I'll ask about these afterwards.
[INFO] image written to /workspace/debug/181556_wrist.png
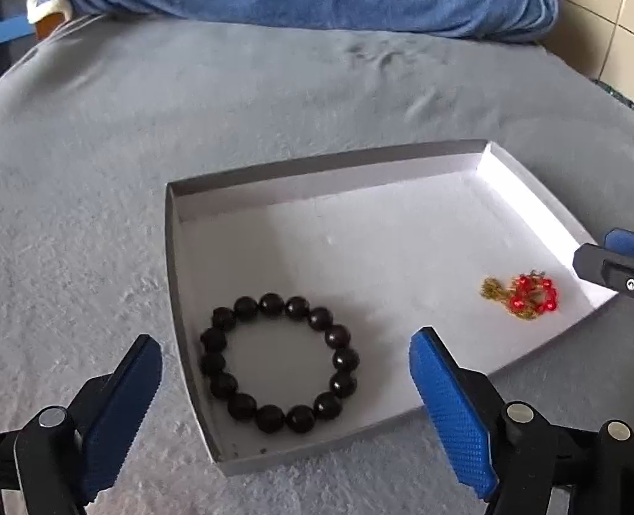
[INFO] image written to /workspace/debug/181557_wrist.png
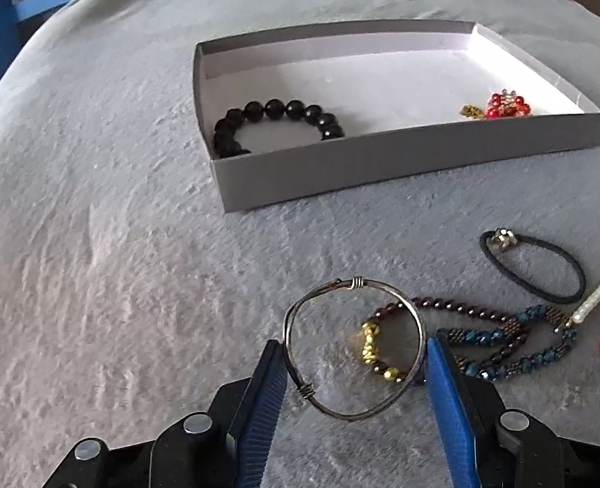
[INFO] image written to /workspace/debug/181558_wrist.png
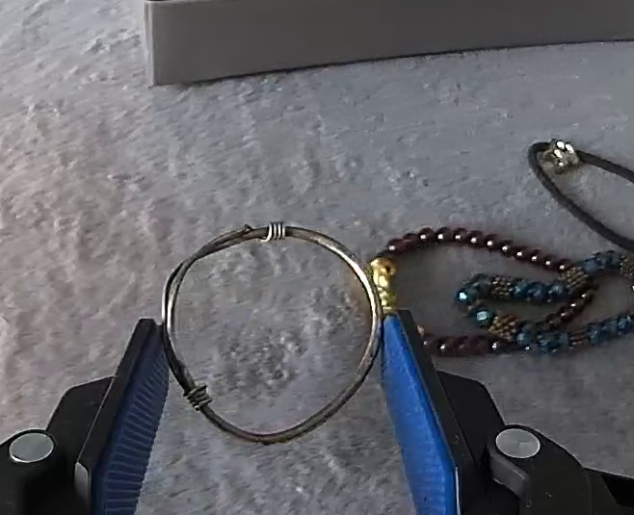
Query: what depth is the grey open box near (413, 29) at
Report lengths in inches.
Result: about 8.3 in
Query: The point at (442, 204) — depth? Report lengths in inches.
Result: about 7.4 in
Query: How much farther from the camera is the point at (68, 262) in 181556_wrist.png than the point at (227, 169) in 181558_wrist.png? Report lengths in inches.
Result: 1.9 in
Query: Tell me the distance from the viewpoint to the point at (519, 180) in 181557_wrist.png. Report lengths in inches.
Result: about 8.6 in
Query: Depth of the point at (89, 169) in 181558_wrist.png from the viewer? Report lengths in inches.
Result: about 6.8 in
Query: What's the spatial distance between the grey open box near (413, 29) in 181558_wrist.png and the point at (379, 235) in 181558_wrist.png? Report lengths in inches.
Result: about 3.4 in
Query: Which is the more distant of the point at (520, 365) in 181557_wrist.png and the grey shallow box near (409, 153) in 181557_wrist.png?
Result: the grey shallow box near (409, 153) in 181557_wrist.png
